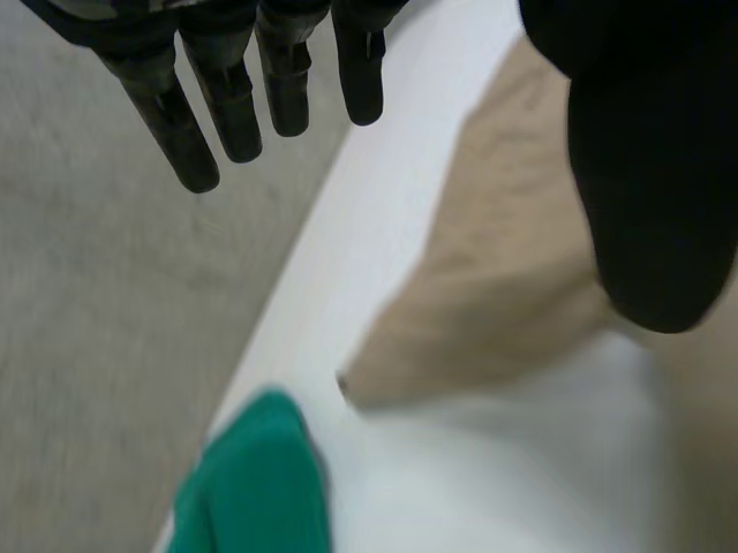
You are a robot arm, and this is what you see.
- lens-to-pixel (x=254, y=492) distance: 33 centimeters
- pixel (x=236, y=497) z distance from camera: 32 centimeters
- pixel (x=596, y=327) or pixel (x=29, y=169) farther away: pixel (x=29, y=169)
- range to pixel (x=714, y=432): 19 centimeters
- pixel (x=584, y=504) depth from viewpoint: 22 centimeters
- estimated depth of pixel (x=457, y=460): 28 centimeters
